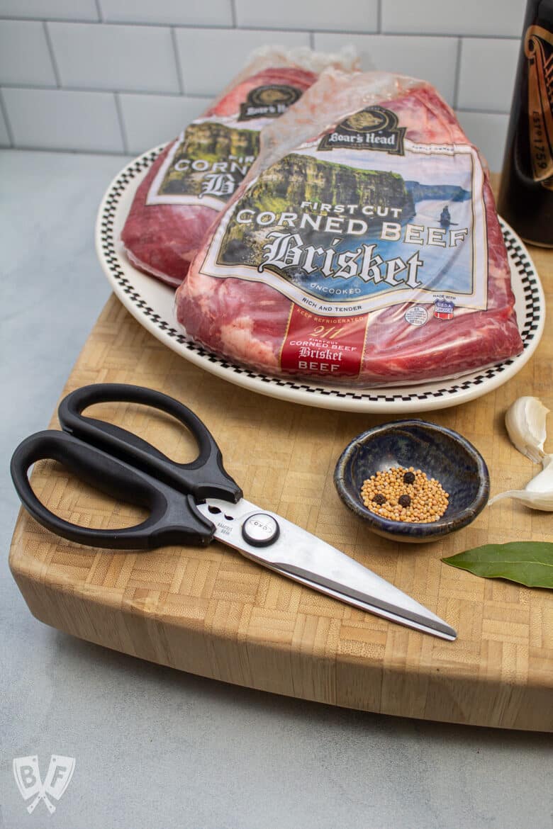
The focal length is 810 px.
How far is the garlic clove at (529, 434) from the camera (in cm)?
69.6
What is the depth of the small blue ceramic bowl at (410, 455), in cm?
64.5
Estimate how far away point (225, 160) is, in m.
0.90
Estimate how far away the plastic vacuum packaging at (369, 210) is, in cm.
74.1
